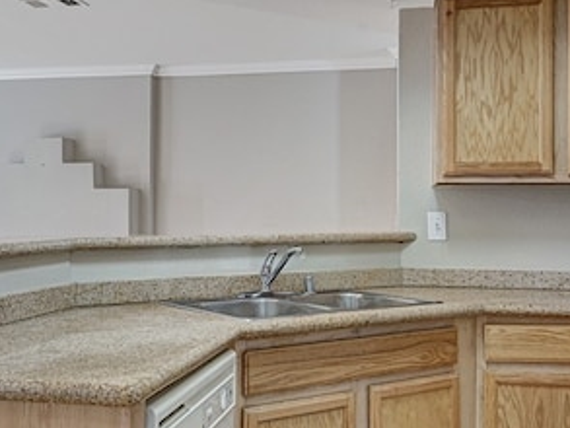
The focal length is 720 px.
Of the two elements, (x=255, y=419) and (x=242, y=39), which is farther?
(x=242, y=39)

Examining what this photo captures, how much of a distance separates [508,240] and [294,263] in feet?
3.10

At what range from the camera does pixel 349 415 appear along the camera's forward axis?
7.11 feet

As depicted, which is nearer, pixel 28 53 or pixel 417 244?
pixel 417 244

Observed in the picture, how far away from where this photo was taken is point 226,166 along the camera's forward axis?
18.9 ft

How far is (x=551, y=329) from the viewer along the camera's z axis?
2.47 m

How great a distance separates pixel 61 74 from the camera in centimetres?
582

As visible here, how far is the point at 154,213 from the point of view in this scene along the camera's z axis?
5769 millimetres

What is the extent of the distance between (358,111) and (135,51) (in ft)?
5.73

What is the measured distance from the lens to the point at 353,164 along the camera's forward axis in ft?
18.5

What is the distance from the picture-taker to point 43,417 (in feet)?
4.30

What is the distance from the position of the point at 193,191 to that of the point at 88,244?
11.5ft

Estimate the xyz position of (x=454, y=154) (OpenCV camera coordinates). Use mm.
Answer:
(658, -232, 2874)

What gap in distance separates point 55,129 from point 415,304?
424 centimetres

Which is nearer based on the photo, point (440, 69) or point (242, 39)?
point (440, 69)

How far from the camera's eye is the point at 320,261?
2.92 metres

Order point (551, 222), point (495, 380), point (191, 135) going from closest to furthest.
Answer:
point (495, 380) < point (551, 222) < point (191, 135)

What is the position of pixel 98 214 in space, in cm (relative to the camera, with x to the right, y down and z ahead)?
(-146, 1, 557)

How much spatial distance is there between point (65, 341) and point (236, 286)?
1.02 meters

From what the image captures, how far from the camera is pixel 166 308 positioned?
2.28 m

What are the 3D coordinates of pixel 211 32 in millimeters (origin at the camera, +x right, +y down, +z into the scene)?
(-483, -1179, 4672)

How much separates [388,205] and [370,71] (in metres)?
1.04

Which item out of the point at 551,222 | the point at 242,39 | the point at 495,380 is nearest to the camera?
the point at 495,380
